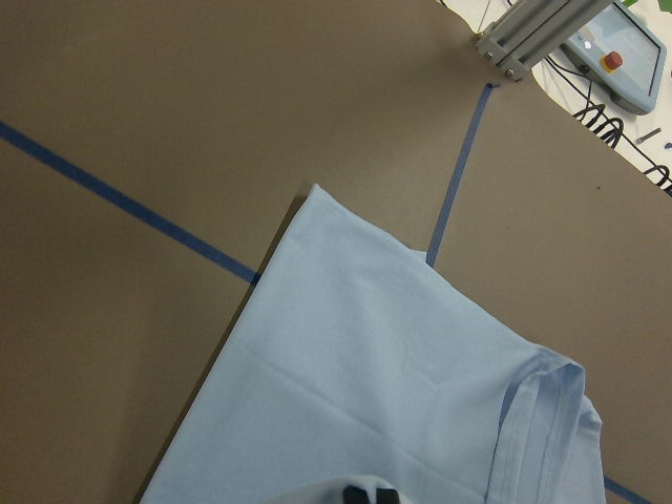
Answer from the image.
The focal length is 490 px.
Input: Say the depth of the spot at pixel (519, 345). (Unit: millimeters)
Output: 400 mm
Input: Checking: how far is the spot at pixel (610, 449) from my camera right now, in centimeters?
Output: 39.9 cm
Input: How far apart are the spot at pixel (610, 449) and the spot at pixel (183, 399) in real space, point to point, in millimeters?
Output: 343 mm
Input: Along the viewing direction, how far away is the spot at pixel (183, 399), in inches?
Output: 11.0 in
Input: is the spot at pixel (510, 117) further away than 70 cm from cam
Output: no
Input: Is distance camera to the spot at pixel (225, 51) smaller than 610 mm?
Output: yes
